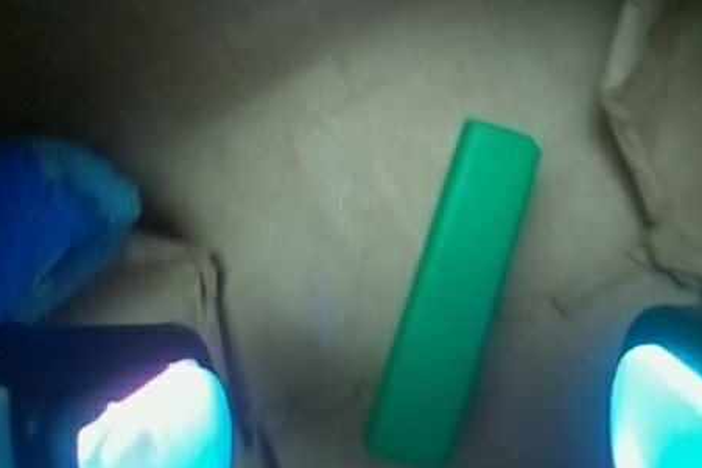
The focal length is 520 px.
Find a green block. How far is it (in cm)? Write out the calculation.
Position in the image: (456, 291)
Edge pixels: (402, 464), (506, 130)
Apparent size = √((506 - 402)² + (464 - 130)²) = 350 px
True size ≈ 6.1 cm
Depth = focal length · true size / apparent size = 520 · 6.1 / 350 = 9.1 cm
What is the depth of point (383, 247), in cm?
11.7
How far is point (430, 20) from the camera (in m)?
0.119
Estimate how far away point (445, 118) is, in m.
0.119
